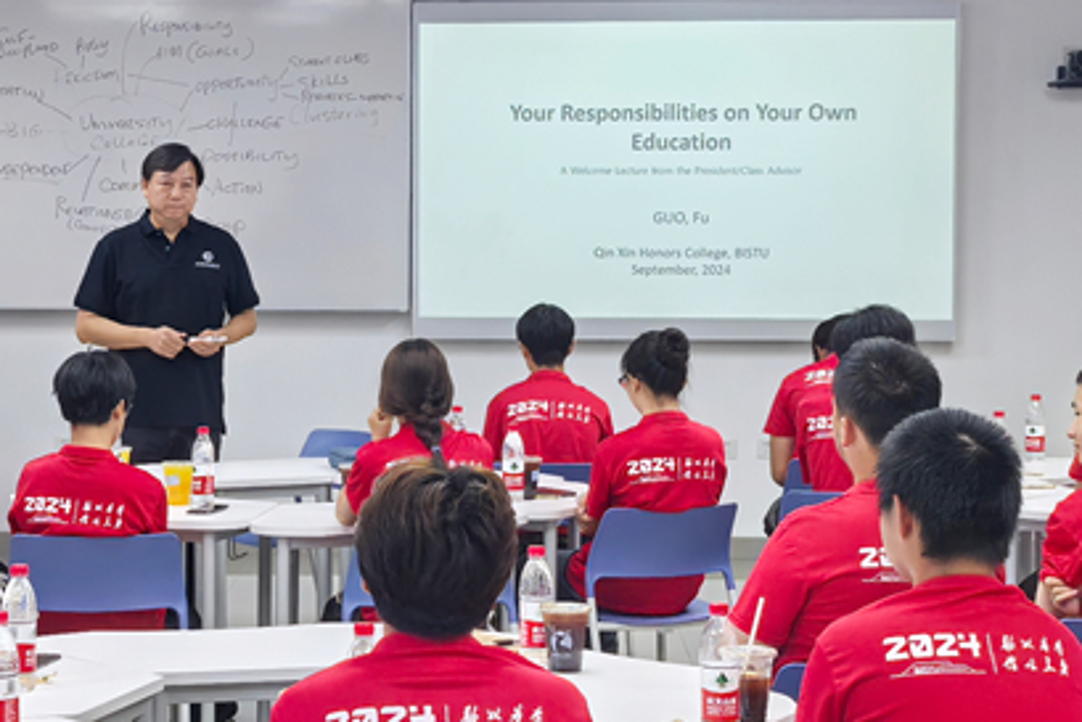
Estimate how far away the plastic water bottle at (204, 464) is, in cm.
473.4
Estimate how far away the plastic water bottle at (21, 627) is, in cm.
280.5
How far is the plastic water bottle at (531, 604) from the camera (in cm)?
291.0
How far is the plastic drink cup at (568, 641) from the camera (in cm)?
285.4
